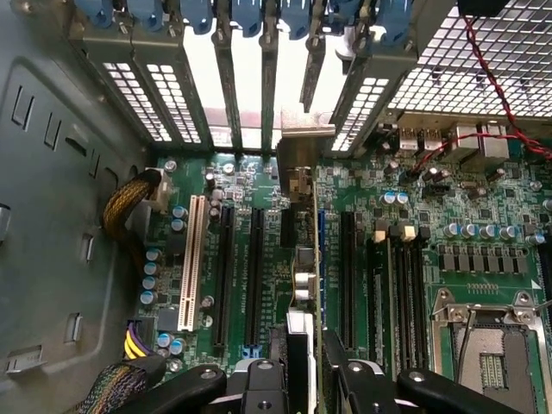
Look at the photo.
<question>Point to the motherboard.</question>
<answer>x=484, y=216</answer>
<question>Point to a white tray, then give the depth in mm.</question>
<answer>No white tray visible.</answer>
<question>Estimate the real-world distance between the point at x=336, y=158 and the point at x=15, y=268. (in mm) Number only.</question>
<answer>200</answer>
